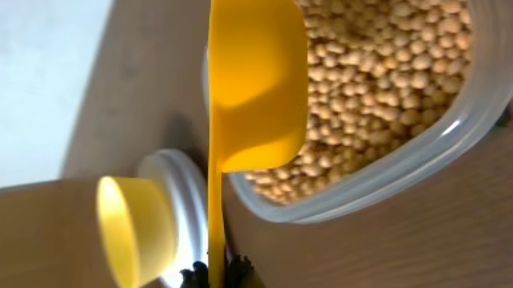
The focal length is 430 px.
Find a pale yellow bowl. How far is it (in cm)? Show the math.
Pixel: (131, 203)
Opposite edges: (127, 177), (148, 282)
Apparent span = √((148 − 127)² + (282 − 177)²) = 107 px
Physical span ≈ 10.0 cm
Distance from the camera = focal length × physical span ÷ apparent span = 430 × 10.0 ÷ 107 = 40.2 cm
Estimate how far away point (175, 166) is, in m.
0.42
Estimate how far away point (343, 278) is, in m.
0.28
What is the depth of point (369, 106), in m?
0.19
